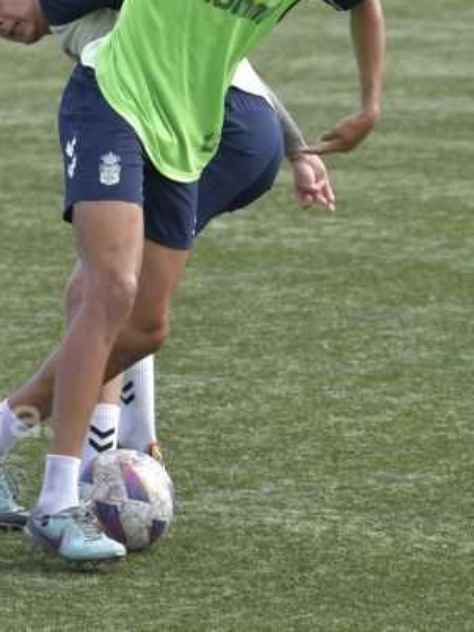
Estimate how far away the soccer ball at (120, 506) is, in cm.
1137.5
